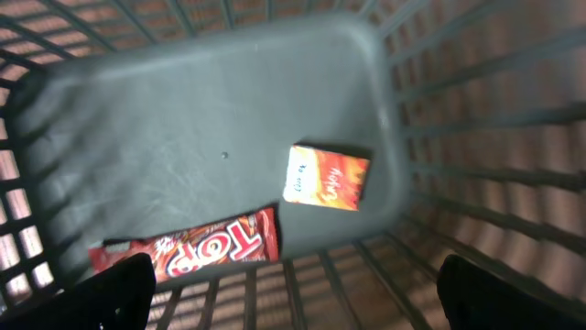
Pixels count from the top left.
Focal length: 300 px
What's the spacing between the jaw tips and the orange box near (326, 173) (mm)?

I'd put it at 197 mm.

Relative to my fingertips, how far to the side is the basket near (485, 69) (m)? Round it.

About 0.13 m to the right.

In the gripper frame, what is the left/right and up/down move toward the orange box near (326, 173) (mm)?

Move 31 mm to the right and 62 mm down.

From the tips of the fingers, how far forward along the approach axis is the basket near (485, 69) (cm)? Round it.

13 cm.

